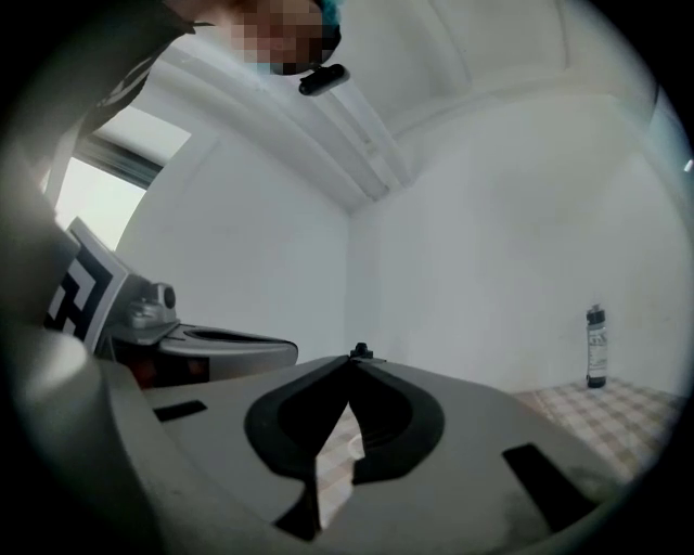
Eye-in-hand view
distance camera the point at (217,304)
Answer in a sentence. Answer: The z-distance from the camera to the point at (217,304) is 19.4 inches.
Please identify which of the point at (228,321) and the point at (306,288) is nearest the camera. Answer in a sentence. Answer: Looking at the point at (228,321) and the point at (306,288), what sits nearer the lens is the point at (228,321).
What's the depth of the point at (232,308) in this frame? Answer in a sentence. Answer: The camera sees the point at (232,308) at a depth of 20.9 inches.
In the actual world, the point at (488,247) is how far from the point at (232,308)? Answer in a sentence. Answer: Measured in 3D, the distance from the point at (488,247) to the point at (232,308) is 42.0 inches.
